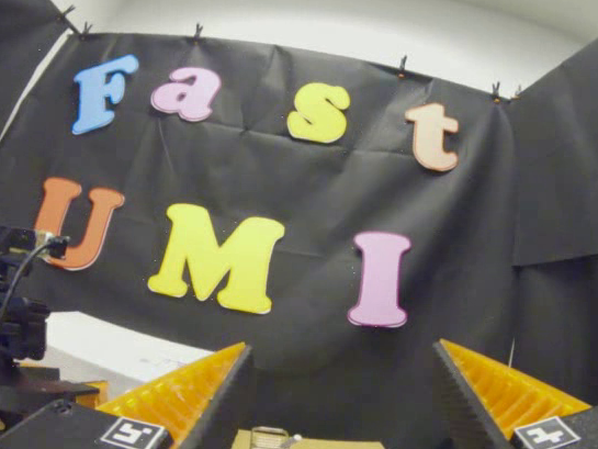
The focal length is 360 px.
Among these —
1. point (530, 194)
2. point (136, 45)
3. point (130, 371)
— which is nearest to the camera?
point (130, 371)

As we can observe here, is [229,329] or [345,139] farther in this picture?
[345,139]

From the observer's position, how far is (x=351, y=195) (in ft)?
3.347

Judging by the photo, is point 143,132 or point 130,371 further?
point 143,132

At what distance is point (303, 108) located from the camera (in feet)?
3.618

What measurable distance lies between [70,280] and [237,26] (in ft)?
4.344

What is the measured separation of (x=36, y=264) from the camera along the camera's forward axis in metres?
0.867

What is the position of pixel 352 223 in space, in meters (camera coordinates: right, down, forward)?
(0.154, -0.003, 1.005)

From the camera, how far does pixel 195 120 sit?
1.064m

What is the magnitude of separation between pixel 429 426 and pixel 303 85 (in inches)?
51.73

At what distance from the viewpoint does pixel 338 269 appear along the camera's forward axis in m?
0.963

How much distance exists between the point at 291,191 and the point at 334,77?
0.516 m

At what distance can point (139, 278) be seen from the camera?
934 millimetres

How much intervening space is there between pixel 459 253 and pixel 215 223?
72.1 cm

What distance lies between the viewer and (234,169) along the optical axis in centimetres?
104.0

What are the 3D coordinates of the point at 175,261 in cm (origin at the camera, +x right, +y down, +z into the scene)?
(-35.3, 12.2, 95.5)

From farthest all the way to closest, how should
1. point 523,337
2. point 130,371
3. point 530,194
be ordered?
point 530,194, point 523,337, point 130,371

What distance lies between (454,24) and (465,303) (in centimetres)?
159.1

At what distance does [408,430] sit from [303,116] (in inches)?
45.34

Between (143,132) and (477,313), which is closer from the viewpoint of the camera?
(477,313)

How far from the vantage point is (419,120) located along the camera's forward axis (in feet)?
3.592

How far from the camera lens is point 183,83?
1082mm

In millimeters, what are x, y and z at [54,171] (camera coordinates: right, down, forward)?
(-809, -179, 940)
